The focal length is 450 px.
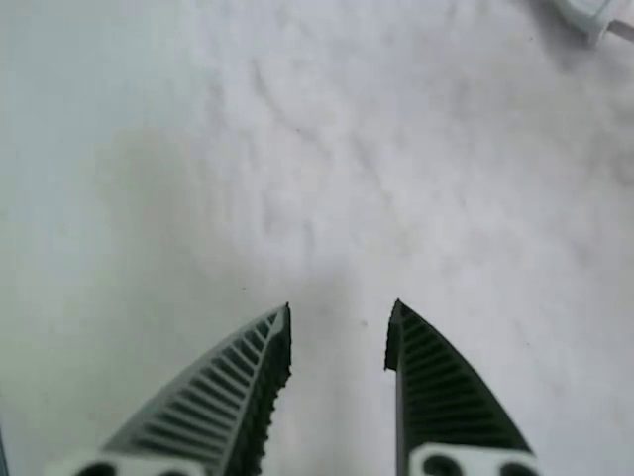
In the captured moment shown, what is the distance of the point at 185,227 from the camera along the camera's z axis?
182mm

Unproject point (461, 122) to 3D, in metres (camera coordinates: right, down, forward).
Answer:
(0.049, -0.040, 0.153)

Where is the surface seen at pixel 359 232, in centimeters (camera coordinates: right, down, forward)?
(1.5, -0.2, 16.1)

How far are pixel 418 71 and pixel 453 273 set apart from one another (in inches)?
2.83

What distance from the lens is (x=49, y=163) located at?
206 millimetres

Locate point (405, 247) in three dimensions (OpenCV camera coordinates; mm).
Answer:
(30, 3, 156)

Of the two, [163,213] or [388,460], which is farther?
[163,213]

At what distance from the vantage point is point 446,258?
0.496ft

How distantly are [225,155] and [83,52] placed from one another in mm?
91

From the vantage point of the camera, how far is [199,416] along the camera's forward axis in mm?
85

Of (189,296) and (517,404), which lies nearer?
(517,404)

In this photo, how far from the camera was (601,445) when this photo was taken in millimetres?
134

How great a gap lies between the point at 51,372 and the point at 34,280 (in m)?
0.04

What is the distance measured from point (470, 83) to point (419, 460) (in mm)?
125

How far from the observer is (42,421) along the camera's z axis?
0.20 m

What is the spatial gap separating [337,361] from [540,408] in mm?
66

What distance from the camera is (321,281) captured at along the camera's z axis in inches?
6.44

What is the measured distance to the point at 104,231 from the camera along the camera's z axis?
7.64 inches

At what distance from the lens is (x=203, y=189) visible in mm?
181

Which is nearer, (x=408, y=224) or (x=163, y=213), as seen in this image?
(x=408, y=224)

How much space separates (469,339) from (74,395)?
0.16m
